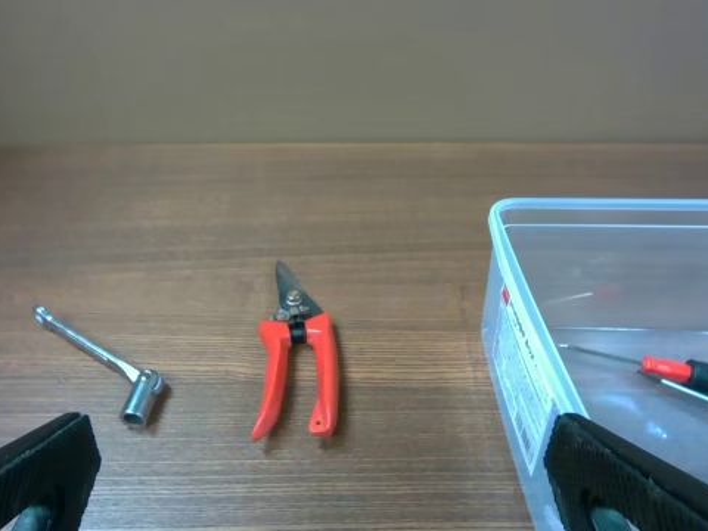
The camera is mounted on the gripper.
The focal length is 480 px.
1. Pretend the robot grabs the red pliers @ (300, 325) and brings it to the container @ (634, 279). Does the gripper carry it left or right in the frame?
Options: left | right
right
2. Moving the red pliers @ (300, 325) toward the printed label @ (528, 400): is that a move to the left or to the right in this view?
Options: left | right
right
3. Moving the container @ (634, 279) toward the printed label @ (528, 400): up or down, as seen in the picture?
Options: down | up
down
4. Would a robot that picked up the red pliers @ (300, 325) and carried it to the printed label @ (528, 400) need to move it farther from the camera or closer to the camera?
Options: farther | closer
closer
5. For the printed label @ (528, 400) to reach the container @ (634, 279), which depth direction relative to the camera is needed: farther or closer?
Options: farther | closer
farther
